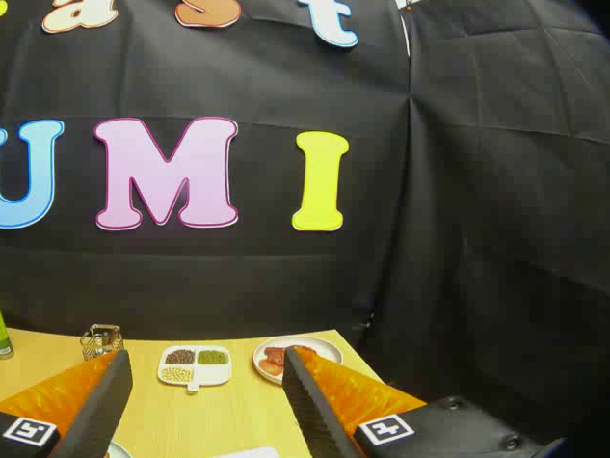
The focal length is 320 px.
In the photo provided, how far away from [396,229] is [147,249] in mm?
750

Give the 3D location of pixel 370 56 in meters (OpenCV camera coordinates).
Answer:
(0.264, -0.639, 0.893)

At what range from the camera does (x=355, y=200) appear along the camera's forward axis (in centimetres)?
92.1

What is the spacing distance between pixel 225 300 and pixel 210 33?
0.848 meters

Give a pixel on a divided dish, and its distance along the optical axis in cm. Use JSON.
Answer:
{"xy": [196, 366], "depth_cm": 57.6}

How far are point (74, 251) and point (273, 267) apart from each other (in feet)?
1.728

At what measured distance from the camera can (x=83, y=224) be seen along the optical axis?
24.77 inches

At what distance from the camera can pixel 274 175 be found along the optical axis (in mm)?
806

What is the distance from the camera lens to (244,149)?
2.507 ft

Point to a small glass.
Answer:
(101, 339)

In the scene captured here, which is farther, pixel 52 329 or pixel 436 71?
pixel 436 71

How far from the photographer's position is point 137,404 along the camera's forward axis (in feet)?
1.413

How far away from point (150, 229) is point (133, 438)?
1.788ft

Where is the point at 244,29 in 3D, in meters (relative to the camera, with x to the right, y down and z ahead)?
(-0.123, -0.650, 0.721)

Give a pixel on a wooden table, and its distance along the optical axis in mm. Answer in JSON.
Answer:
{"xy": [177, 438], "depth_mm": 368}

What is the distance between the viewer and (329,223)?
0.897 meters

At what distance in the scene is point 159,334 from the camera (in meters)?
0.744

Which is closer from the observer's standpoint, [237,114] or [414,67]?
[237,114]

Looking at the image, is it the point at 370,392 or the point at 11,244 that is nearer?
the point at 370,392

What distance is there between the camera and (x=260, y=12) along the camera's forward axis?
73.1 centimetres
